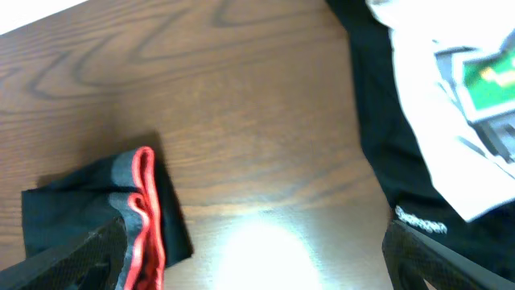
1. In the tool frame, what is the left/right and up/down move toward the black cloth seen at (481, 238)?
22.2 cm to the right; 11.9 cm down.
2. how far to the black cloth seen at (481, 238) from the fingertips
28.0 cm.
